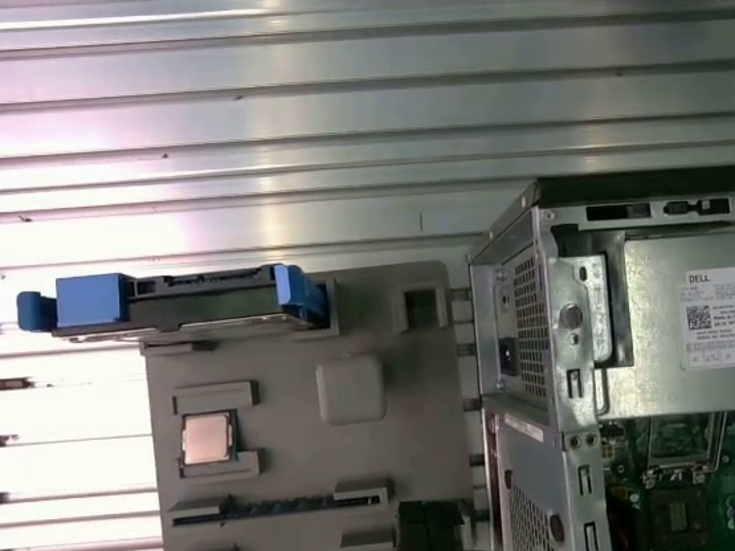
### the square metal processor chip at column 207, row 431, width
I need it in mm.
around 34 mm

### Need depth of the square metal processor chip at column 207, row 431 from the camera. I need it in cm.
around 35.7 cm

